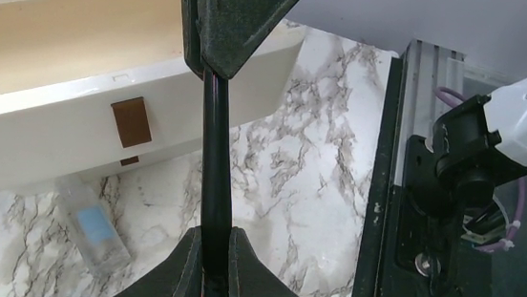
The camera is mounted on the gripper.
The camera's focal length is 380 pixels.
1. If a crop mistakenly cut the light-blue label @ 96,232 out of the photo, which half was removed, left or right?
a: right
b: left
b
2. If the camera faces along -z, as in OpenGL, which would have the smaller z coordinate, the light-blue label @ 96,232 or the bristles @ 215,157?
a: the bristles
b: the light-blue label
b
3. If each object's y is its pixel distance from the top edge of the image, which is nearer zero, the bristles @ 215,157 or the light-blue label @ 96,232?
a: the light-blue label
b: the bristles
b
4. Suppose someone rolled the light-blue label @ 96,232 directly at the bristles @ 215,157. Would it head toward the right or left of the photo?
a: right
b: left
a
